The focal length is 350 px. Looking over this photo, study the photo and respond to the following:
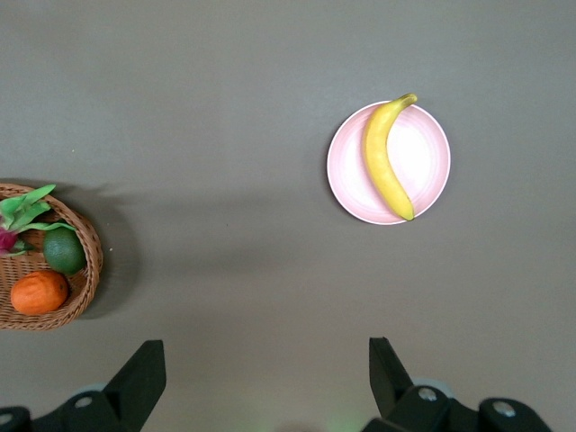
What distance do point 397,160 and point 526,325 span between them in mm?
391

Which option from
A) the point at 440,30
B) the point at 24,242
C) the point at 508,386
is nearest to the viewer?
the point at 440,30

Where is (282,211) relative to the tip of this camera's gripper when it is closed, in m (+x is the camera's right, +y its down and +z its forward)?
(-0.003, -0.069, 0.432)

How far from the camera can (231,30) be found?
540 millimetres

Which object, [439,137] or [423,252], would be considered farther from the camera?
[423,252]

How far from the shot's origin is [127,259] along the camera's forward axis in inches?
24.41

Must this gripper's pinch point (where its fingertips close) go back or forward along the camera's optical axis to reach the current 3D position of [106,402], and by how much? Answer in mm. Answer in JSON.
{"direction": "back", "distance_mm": 61}

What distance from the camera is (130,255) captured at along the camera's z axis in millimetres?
618

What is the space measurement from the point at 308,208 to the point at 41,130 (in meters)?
0.466

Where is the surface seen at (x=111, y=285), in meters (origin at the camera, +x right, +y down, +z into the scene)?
(-0.326, 0.125, 0.631)

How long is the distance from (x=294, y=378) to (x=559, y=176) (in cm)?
58.3

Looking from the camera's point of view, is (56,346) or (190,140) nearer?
(190,140)

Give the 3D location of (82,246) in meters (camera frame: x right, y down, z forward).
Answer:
(-0.332, 0.046, 0.552)

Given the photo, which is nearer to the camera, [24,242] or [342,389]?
[24,242]

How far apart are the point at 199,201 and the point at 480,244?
490 millimetres

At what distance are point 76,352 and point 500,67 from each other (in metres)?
0.896

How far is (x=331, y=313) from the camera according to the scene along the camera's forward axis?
0.632m

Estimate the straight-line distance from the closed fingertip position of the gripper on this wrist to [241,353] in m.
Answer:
0.532

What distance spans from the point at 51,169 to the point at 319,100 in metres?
0.469

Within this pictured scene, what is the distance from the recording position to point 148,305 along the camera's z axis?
0.637 m

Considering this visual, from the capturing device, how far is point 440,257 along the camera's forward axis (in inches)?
23.85

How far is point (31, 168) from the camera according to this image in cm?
59.0

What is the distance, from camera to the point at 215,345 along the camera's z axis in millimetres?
650

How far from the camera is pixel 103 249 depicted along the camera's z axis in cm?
61.6

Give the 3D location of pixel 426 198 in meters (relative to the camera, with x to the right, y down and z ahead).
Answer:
(0.221, -0.031, 0.566)

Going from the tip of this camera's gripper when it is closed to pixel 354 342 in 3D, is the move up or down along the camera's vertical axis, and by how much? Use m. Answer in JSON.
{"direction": "down", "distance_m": 0.171}

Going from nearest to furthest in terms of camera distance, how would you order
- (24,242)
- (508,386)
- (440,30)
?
(440,30) → (24,242) → (508,386)
